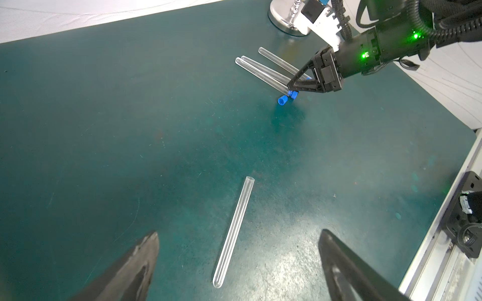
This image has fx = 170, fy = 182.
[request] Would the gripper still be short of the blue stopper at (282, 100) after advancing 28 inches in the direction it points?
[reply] nope
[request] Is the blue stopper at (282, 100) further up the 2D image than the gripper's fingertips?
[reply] yep
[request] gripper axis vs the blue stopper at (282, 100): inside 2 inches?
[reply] nope
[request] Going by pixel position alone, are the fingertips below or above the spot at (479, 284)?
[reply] above
